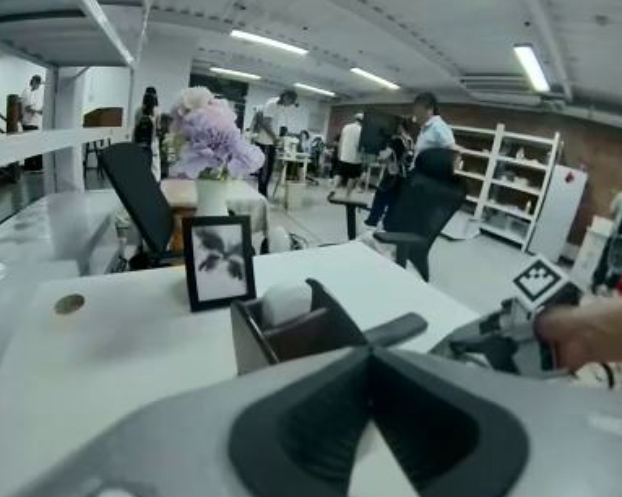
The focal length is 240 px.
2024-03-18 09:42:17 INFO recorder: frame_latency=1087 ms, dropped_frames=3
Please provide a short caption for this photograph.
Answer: Gripper above a desk in a busy workspace
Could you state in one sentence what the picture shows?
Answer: The picture shows a wide-angle view from behind a gripper of a white desk with flowers and a framed picture, with people and office chairs in the large room beyond.
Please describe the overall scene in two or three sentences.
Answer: A dark gripper extends over a white desk that holds a framed picture, a vase of purple and white flowers, and a dark container with a rounded white object in it. Behind the desk are black office chairs and several people standing in a large room. White shelving and a brown wall are visible in the background beneath bright ceiling lights.
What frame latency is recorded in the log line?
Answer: The recorded frame latency is 1087 ms.
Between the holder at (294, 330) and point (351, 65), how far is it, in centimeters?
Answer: 538 centimeters
